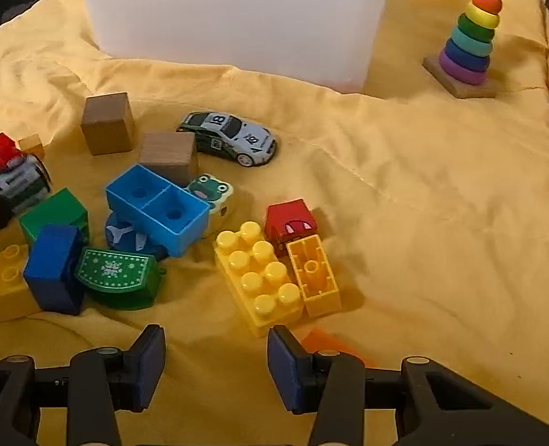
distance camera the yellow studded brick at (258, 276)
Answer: 17.3 cm
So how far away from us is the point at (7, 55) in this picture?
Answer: 32.3 cm
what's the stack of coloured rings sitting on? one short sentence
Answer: The ring stack is sitting on a wooden base.
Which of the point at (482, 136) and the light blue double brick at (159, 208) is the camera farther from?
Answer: the point at (482, 136)
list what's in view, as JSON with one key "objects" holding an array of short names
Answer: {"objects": ["toy car", "wooden blocks", "blue brick", "green brick", "yellow studded bricks", "red brick", "orange piece", "ring stacker", "white container", "yellow cloth", "black gripper fingers"]}
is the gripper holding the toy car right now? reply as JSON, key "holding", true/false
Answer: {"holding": false}
